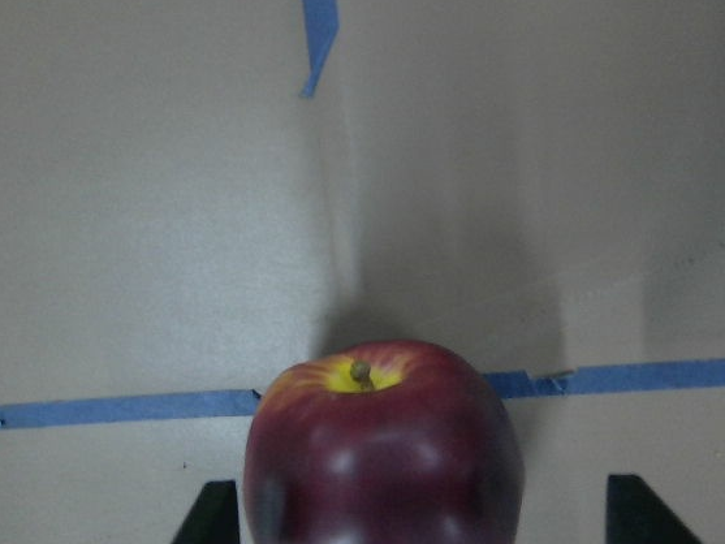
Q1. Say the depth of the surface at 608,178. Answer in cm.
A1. 17.9 cm.

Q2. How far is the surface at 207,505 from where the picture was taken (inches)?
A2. 5.2 in.

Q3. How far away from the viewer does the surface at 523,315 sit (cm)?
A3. 19.3 cm.

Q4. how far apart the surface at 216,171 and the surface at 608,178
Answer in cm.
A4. 12.0 cm.

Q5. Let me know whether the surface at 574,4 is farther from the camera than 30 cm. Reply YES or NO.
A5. NO.

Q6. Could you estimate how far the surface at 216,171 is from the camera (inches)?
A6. 7.6 in.

